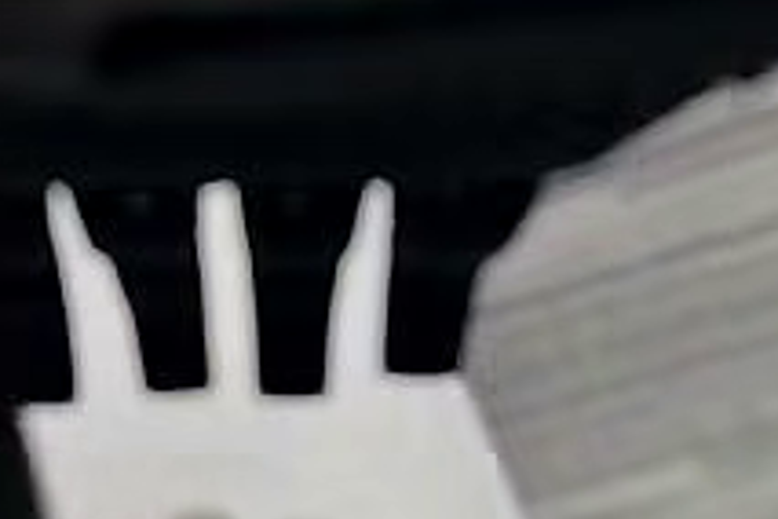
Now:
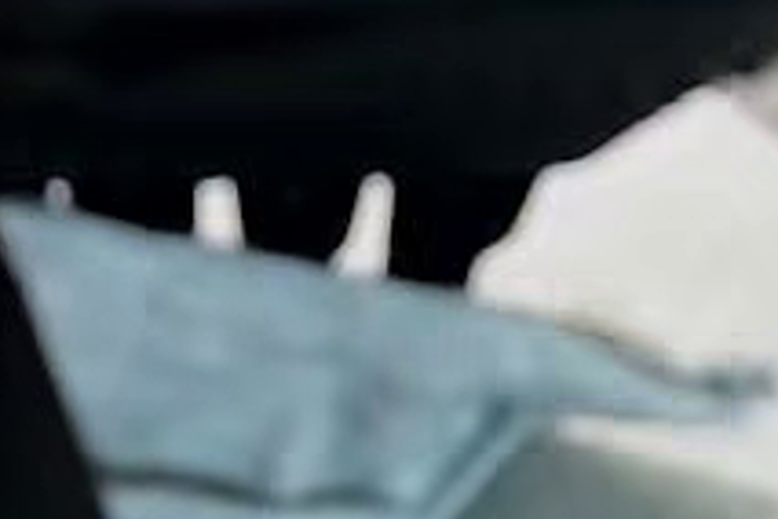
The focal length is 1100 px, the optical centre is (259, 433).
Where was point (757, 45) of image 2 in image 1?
on the gripper
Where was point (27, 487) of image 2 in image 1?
on the gripper
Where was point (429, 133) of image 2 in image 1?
on the gripper
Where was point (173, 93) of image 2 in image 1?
on the gripper
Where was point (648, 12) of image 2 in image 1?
on the gripper
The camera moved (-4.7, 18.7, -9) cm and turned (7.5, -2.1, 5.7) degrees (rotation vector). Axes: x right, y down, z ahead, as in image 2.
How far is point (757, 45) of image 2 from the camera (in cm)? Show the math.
Same point in image 1: it moves with the camera, so can't triangulate
Depth ~ 7.1 cm
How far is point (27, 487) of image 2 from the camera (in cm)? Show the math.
Same point in image 1: it moves with the camera, so can't triangulate
Depth ~ 7.2 cm
